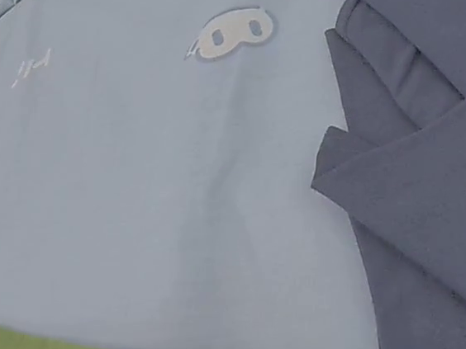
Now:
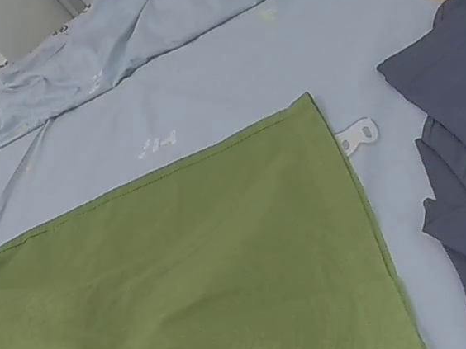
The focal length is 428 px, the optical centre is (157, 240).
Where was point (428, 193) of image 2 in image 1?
[335, 118]
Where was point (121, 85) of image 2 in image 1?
[22, 0]
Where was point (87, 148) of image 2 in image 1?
out of view
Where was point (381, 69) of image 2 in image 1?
out of view
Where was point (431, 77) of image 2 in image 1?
out of view
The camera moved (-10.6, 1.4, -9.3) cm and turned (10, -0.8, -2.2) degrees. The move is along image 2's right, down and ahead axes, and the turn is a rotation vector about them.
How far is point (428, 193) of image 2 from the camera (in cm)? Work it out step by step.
In image 1: (335, 118)
Lens distortion: too large to triangulate
Depth by eye: about 25.1 cm
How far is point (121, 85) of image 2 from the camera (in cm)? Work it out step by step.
In image 1: (22, 0)
Lens distortion: too large to triangulate
Depth by eye: about 65.7 cm
